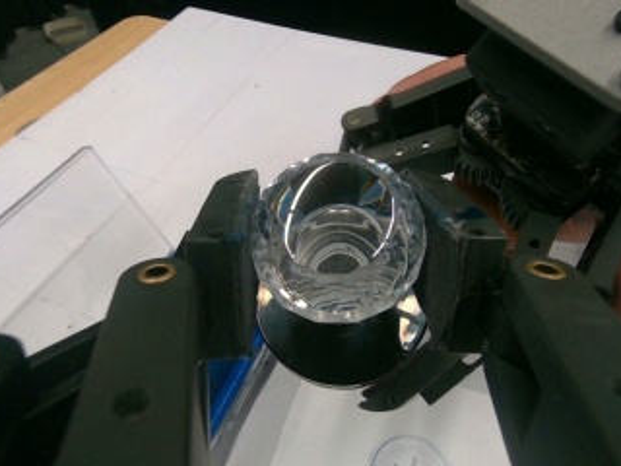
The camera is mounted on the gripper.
How much is the distance from pixel [284, 303] to pixel [288, 280] (centimeters)?
0.5 cm
I want to know how far pixel [169, 397] is from the camera. (Unit: centimeters)
5.2 cm
What distance is pixel [288, 239] from the camera at (centimeters)?
9.7 cm
Judging from the image, how far is pixel [160, 216] from pixel [169, 397] (centimeters)?
28.1 cm
hey which is further back, pixel [602, 156] or pixel [288, 280]
pixel [602, 156]
Guess how far pixel [284, 303] is from the lens. (Unit: centimeters)
9.2 cm
Find the distance between pixel [160, 216] and the camera. (Unit: centimeters)
31.4 cm
